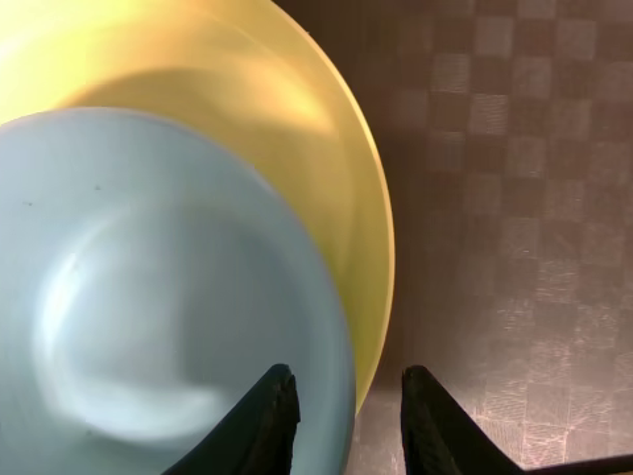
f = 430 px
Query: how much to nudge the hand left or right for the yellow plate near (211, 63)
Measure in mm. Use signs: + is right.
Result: -38
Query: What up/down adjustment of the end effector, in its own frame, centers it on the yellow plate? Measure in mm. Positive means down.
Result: -63
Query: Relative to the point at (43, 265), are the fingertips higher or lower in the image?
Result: lower
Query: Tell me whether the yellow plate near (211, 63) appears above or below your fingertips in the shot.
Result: above
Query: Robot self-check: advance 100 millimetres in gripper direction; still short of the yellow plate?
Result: no
